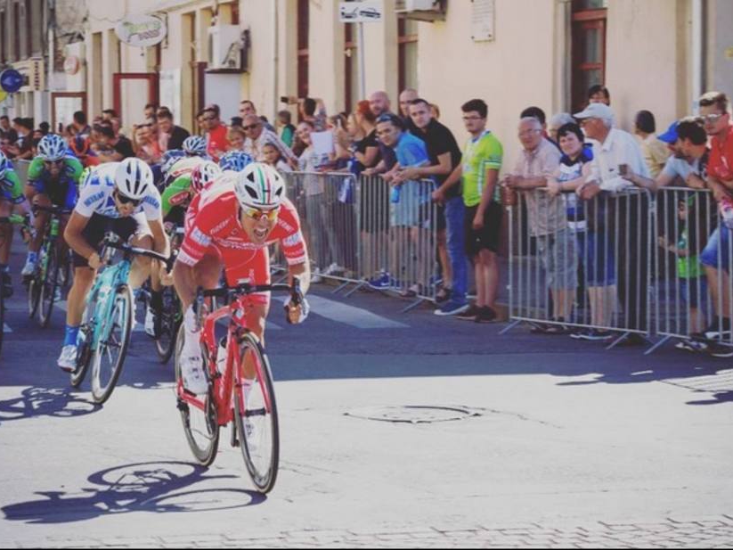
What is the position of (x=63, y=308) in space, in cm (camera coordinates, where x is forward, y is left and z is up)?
(1790, 297, -33)

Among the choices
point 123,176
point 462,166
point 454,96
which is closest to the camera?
point 123,176

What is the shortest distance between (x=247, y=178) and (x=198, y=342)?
1.05 m

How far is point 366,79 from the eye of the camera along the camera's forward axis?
27.8 m

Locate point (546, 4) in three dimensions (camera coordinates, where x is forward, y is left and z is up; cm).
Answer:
(2221, -219, 328)

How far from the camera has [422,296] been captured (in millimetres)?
17721

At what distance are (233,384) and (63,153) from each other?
7844 mm

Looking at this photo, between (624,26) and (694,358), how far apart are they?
7417 mm

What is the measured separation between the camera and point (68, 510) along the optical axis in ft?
26.6

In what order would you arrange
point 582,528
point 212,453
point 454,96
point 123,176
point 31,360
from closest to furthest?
point 582,528 → point 212,453 → point 123,176 → point 31,360 → point 454,96

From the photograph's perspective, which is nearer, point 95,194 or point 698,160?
point 95,194

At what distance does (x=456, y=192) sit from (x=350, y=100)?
42.1 ft

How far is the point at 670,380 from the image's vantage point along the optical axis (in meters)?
12.6

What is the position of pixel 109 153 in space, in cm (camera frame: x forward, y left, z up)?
(1973, 277, 131)

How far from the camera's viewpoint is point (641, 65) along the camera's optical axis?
65.2 feet

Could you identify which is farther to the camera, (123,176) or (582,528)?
(123,176)

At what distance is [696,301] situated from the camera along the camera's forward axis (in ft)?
45.6

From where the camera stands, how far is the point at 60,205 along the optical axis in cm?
1676

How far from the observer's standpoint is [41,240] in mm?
17131

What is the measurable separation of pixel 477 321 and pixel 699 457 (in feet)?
22.7

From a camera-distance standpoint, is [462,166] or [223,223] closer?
[223,223]

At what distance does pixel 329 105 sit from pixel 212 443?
20.7 meters

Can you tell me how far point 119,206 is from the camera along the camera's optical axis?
1171 centimetres
